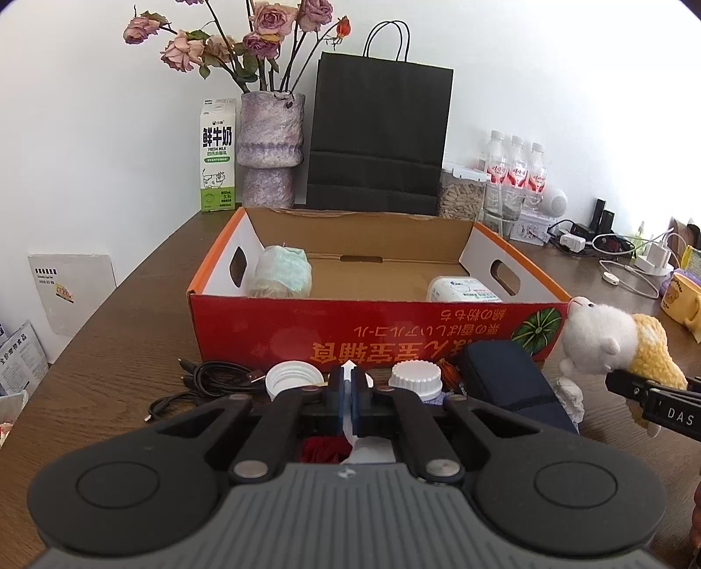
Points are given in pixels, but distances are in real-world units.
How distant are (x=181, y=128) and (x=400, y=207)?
53.0cm

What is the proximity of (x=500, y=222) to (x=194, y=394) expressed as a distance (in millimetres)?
623

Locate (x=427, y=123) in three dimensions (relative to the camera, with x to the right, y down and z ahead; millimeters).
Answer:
(150, -319, 542)

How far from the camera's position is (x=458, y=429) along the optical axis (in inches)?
3.09

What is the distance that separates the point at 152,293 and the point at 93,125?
2.154 feet

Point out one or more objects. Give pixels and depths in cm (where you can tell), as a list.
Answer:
- box [377,337]: 23.7 cm
- tissue [349,369]

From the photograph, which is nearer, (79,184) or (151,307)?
(151,307)

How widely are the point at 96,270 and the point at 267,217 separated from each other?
2.429ft

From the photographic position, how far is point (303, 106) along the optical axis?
1.841ft

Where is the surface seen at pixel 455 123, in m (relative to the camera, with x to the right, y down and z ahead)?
(0.244, -0.385, 0.641)

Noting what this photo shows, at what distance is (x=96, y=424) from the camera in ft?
0.568

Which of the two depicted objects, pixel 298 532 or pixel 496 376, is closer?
pixel 298 532

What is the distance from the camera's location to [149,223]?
72.0 cm

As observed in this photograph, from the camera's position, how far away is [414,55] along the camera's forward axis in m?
0.562

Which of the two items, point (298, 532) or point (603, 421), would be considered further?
point (603, 421)

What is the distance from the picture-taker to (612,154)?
0.664 meters

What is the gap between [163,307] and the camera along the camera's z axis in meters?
0.313

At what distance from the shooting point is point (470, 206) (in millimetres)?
635
